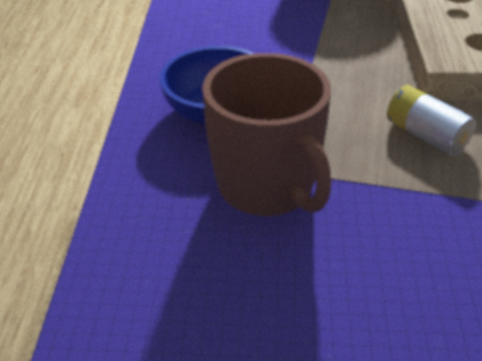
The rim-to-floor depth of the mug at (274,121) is 0.080 m.
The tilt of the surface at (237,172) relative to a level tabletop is 84°.
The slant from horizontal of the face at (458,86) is 90°.
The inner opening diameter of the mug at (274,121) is 0.076 m.
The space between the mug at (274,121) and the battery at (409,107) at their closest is 0.080 m.
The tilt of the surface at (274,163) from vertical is 4°.
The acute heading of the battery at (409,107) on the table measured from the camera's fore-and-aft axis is 41°.
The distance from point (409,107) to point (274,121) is 0.158 m.
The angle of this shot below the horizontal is 42°.
